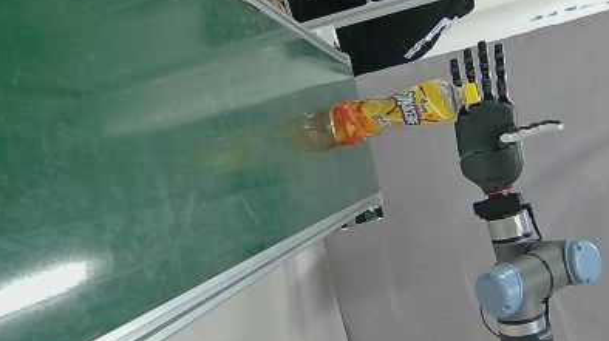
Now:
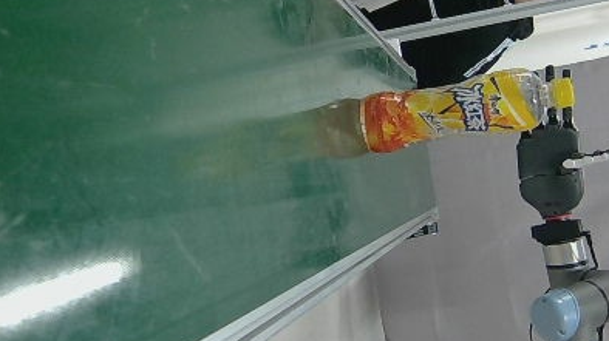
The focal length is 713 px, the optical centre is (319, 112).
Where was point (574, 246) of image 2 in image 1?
[516, 219]
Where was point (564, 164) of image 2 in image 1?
[502, 138]
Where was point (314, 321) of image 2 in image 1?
[260, 317]
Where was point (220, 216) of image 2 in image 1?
[63, 236]
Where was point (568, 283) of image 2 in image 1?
[513, 256]
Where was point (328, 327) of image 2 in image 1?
[277, 322]
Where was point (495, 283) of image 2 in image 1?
[447, 261]
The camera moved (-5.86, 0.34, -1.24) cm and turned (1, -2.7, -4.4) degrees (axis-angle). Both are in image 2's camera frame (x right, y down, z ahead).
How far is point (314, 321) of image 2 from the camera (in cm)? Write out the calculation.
In image 1: (260, 317)
Lens distortion: small
With the camera's turn undone = (260, 317) rotated by (-1, 2.7, 4.4) degrees = (277, 326)
Parallax in x = 277 − 314 = -37 px
Pixels from centre = 277 − 319 = -42 px
Depth = (focal length × move right − pixels from centre × move ahead) ÷ parallax = (713 × (-5.86) − (-42) × (-1.24)) ÷ (-37) = (-4178.18 − 52.08) ÷ (-37) = -4230.26 ÷ (-37) = 114.3 cm
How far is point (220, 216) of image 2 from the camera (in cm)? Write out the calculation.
In image 1: (63, 236)
Lens distortion: small
With the camera's turn undone = (63, 236) rotated by (-1, 2.7, 4.4) degrees = (91, 228)
Parallax in x = 91 − 220 = -129 px
Pixels from centre = 91 − 319 = -228 px
Depth = (focal length × move right − pixels from centre × move ahead) ÷ parallax = (713 × (-5.86) − (-228) × (-1.24)) ÷ (-129) = (-4178.18 − 282.72) ÷ (-129) = -4460.9 ÷ (-129) = 34.6 cm
